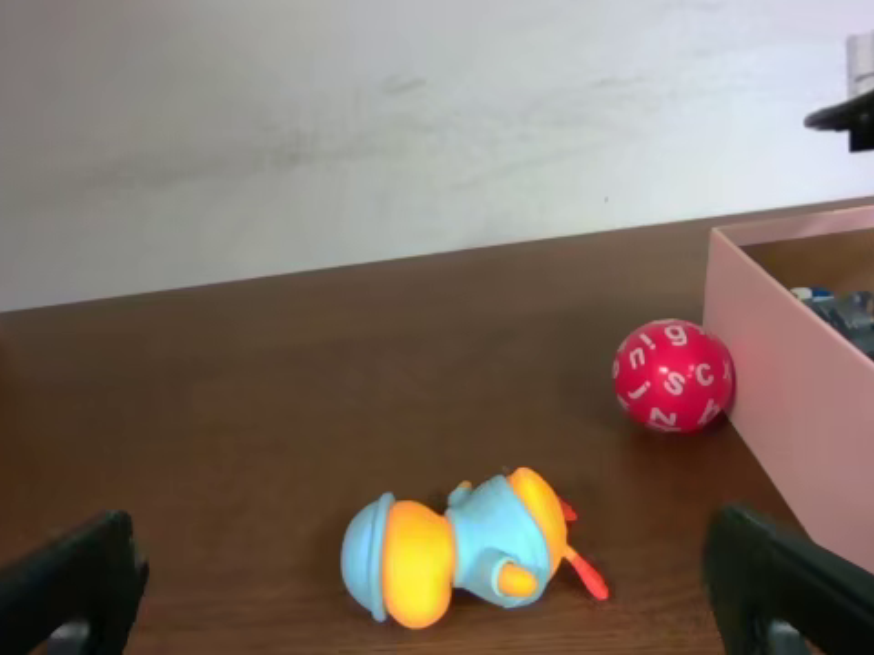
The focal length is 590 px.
Q1. Imagine someone sliding the red numbered ball @ 670,364 over to the duck toy @ 488,548. Right or left, in the image?
[a] left [b] right
A1. a

Q2. In image coordinates, must the red numbered ball @ 670,364 move up or down to reach the duck toy @ 488,548?
[a] up [b] down
A2. b

Q3. In this gripper camera view, is the red numbered ball @ 670,364 too wide to fit between fingers that open to 3 in?
[a] No [b] Yes
A3. a

